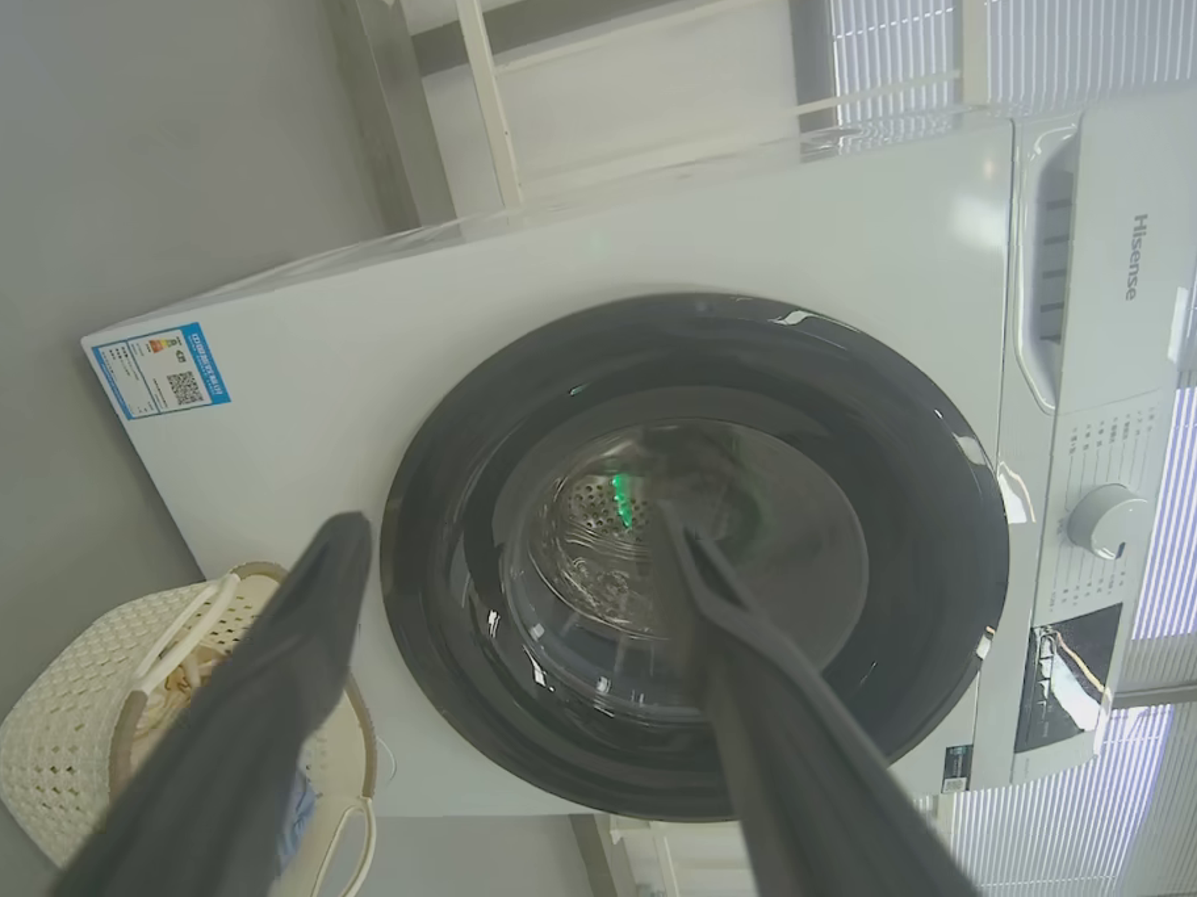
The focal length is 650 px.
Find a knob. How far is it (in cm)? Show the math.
Location: (1105, 520)
Endpoints: (1093, 553), (1127, 488)
Size in pixels = sqrt((1127 - 1093)**2 + (553 - 488)**2) = 73 px
True size ~ 5.4 cm
Distance = focal length * true size / size in pixels = 650 * 5.4 / 73 = 48.1 cm
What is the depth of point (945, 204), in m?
0.403
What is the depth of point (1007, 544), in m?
0.460
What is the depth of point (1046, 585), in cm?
51.3
